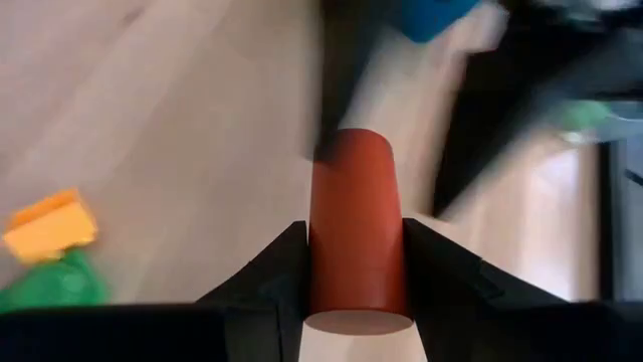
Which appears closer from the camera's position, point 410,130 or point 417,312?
point 417,312

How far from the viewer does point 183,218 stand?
0.21 metres

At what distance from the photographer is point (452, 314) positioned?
6.9 centimetres

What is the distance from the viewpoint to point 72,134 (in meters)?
0.20

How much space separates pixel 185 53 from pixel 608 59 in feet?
0.81

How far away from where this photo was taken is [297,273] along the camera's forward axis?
0.253 ft

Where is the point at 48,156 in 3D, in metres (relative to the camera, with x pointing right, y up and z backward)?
(-0.162, 0.015, -0.195)

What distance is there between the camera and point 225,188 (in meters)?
0.23

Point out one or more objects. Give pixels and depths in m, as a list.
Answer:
- red-orange cylinder [356, 232]: 0.089 m

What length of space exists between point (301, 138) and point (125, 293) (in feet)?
0.51

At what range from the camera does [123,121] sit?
216mm

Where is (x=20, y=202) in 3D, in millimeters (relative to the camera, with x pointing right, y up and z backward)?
(-168, -13, -184)

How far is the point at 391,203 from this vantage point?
3.85 inches

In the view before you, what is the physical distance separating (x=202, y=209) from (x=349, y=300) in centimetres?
16.2

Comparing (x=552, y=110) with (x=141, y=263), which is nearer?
(x=552, y=110)

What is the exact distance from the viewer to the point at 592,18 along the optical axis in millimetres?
117

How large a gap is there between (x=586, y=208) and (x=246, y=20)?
0.40m

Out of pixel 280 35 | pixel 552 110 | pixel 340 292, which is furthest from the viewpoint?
pixel 280 35
